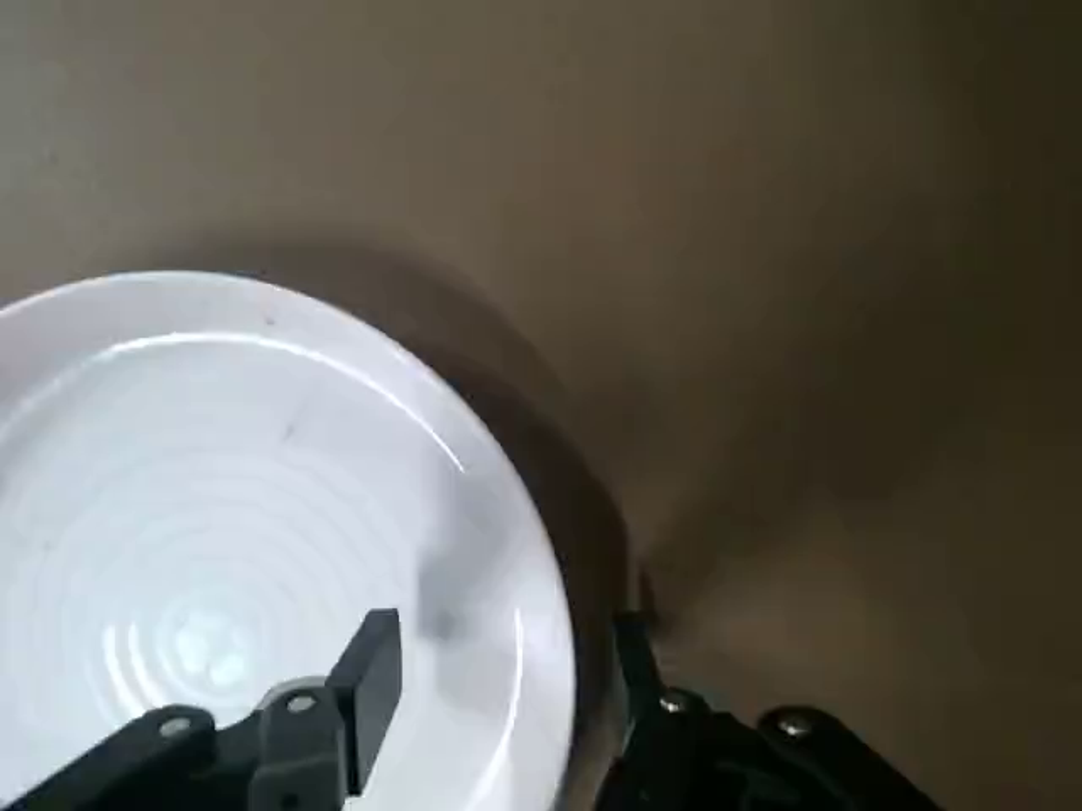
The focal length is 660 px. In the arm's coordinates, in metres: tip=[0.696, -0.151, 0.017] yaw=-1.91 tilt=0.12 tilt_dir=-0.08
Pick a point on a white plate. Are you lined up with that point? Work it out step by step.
White plate: pixel (239, 473)
Going straight down, the gripper lands at: (507, 637)
Error right in the image ≈ -0.067 m
Error up in the image ≈ 0.039 m
Image right, in the arm's axes = (cos(yaw), sin(yaw)) = (cos(-1.91), sin(-1.91)) = (-0.333, -0.943)
Image up, in the arm's axes = (-sin(yaw), cos(yaw)) = (0.943, -0.333)
Move = error right * image right + error up * image up = -0.067 * (-0.333, -0.943) + 0.039 * (0.943, -0.333) = (0.059, 0.050) m
New position = tip + move = (0.696, -0.151) + (0.059, 0.050) = (0.755, -0.101) m
Distance to move = sqrt(0.059^2 + 0.050^2) = 0.077 m
Lined up (within 0.02 m)? 0.077 >= 0.02, so no
